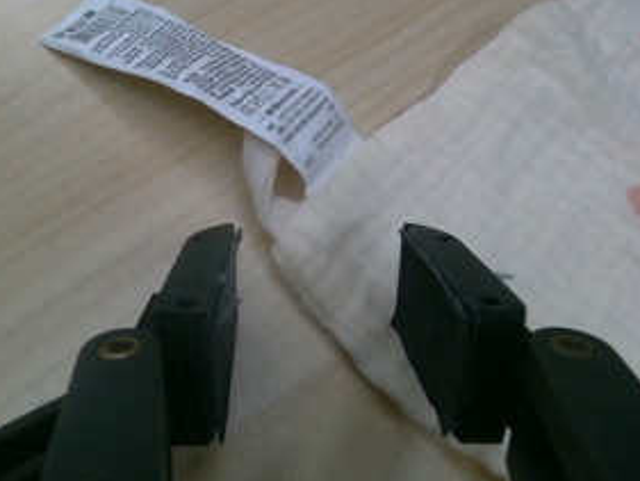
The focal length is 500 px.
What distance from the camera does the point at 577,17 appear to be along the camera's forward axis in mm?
195

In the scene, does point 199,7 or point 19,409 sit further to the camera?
point 199,7

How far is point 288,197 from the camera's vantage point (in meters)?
0.124

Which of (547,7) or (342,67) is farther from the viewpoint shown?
(547,7)

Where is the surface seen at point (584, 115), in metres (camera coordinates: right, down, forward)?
(0.086, -0.041, 0.171)

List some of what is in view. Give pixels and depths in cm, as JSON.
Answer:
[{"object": "label", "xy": [208, 67], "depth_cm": 13.1}]

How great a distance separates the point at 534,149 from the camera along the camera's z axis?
6.22 inches

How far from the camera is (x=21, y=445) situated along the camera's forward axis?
59 millimetres

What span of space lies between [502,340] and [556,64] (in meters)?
0.142

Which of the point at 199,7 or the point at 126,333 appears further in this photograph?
the point at 199,7

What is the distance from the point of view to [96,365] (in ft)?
0.203

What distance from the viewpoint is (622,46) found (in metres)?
0.193

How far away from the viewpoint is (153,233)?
115 mm

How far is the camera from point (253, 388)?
4.18 inches

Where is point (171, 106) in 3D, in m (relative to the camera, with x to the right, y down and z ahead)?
(-0.041, -0.037, 0.131)

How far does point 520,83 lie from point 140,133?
0.124 m

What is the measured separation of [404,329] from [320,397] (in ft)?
0.087

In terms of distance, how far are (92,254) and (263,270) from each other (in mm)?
40
